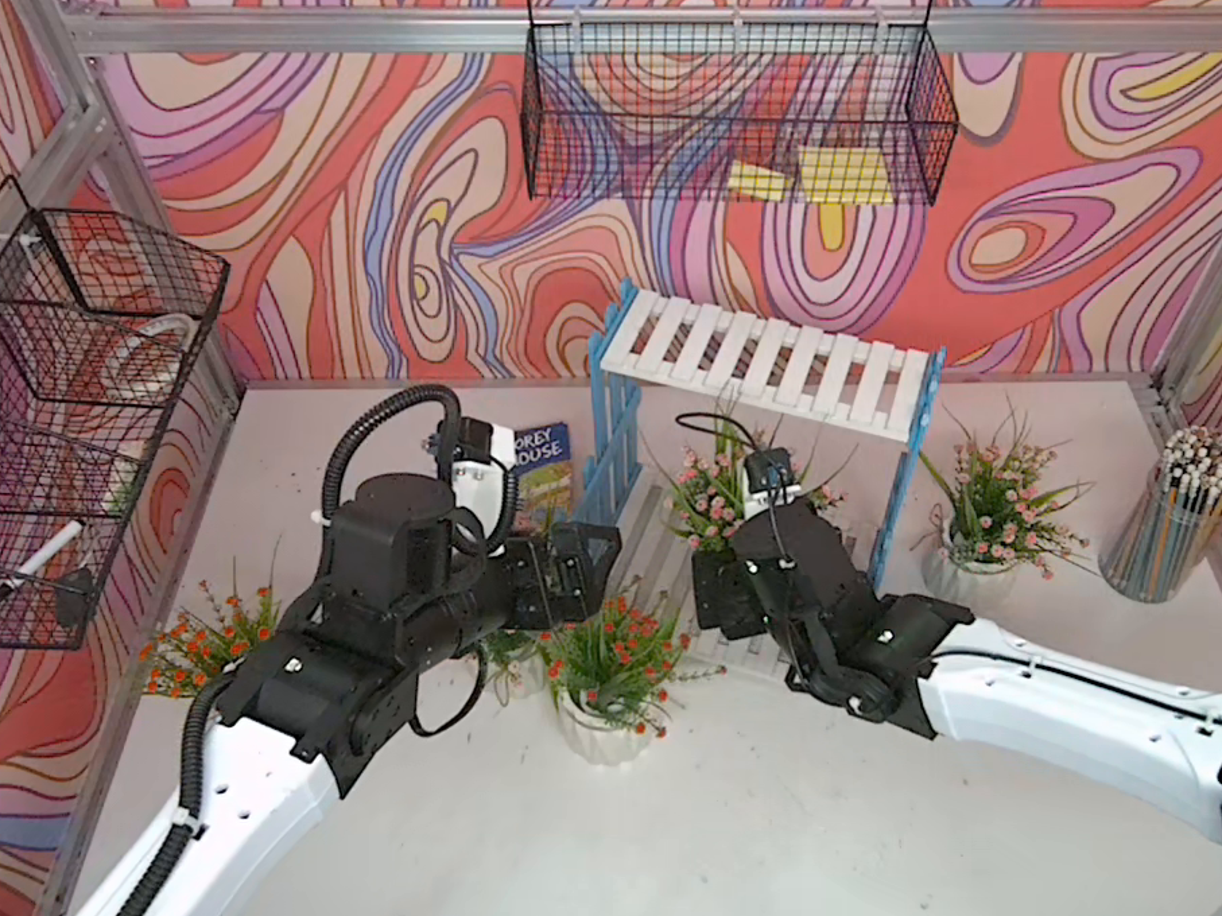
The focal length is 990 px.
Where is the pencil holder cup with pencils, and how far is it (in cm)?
(1193, 480), 90.3 cm
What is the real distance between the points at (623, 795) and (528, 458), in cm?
39.1
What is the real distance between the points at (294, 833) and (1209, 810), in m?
0.45
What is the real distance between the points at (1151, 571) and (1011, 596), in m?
0.14
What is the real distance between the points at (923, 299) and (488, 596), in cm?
75.7
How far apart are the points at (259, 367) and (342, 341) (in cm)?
12.2
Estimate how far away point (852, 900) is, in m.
0.84
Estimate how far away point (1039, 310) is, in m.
1.20
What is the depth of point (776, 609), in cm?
65.8
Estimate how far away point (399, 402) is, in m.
0.53
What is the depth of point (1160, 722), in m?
0.50
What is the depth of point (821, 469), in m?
0.83
